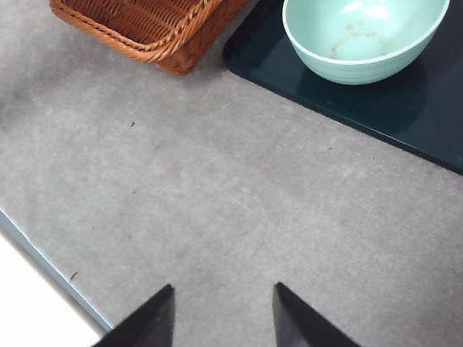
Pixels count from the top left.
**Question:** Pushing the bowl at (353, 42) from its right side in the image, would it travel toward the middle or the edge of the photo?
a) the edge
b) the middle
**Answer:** b) the middle

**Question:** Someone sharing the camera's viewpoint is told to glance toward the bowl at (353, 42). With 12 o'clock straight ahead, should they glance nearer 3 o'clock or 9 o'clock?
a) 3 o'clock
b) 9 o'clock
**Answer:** a) 3 o'clock

